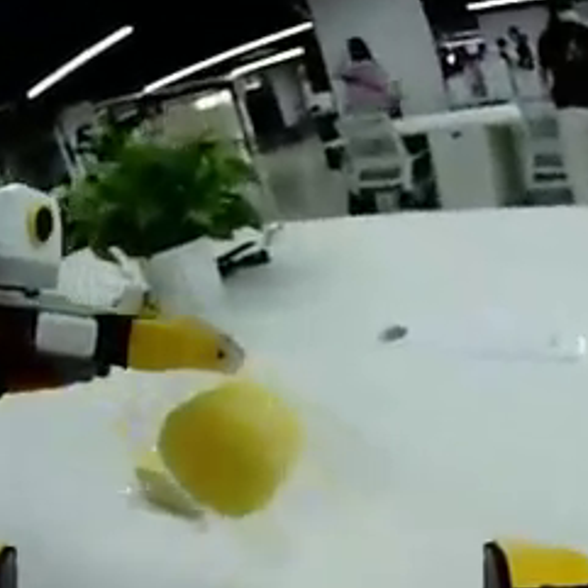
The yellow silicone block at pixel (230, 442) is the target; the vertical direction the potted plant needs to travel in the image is down.
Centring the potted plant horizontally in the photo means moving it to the right.
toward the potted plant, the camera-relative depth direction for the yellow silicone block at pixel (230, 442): farther
